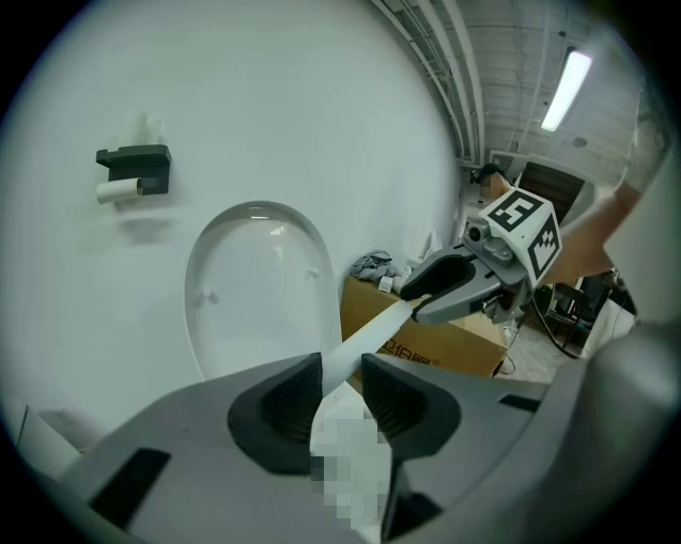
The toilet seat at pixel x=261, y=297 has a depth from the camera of 35 cm.
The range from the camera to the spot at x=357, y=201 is 81 cm.
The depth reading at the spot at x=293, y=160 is 50 cm.
